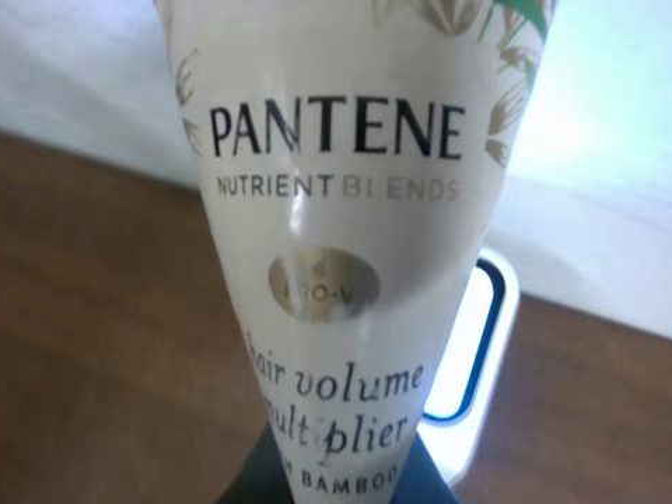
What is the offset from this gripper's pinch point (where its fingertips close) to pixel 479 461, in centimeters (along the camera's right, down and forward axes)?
(8.5, 9.0, 17.4)

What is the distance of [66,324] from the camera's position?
0.32 metres

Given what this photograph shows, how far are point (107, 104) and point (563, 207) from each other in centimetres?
30.9

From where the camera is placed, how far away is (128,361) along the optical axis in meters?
0.30

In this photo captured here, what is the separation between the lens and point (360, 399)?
5.6cm

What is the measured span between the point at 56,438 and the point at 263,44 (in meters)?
0.32

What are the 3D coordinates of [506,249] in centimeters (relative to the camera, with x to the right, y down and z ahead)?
(11.0, -0.1, 29.3)

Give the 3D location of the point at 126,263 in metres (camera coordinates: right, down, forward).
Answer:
(-0.157, 0.009, 0.342)

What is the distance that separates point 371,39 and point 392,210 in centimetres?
1.9

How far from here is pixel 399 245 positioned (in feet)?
0.18

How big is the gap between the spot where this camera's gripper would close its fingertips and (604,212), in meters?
0.21

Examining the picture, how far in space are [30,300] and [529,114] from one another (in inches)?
13.70

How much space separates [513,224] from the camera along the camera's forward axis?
0.892ft

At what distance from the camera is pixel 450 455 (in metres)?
0.22

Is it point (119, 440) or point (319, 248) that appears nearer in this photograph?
point (319, 248)

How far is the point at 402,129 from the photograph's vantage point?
0.168 feet

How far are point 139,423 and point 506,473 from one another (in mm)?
225

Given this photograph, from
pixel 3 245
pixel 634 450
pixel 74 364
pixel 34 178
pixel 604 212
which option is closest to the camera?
pixel 604 212

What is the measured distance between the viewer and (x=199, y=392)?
29.3cm

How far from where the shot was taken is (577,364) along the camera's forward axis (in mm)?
296

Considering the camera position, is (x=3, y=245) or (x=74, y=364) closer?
(x=74, y=364)

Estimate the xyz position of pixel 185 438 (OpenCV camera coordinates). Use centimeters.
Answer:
(-9.3, 11.5, 28.0)

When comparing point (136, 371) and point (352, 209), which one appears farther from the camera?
point (136, 371)

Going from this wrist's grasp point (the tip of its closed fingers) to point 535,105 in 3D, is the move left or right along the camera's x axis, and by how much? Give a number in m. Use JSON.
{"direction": "right", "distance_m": 0.089}

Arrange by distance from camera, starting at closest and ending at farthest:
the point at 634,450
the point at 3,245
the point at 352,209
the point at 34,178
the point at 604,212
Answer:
the point at 352,209, the point at 604,212, the point at 634,450, the point at 3,245, the point at 34,178

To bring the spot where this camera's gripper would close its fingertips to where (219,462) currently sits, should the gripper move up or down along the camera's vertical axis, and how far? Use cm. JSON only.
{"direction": "down", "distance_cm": 9.2}

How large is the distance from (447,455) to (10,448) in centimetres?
26.3
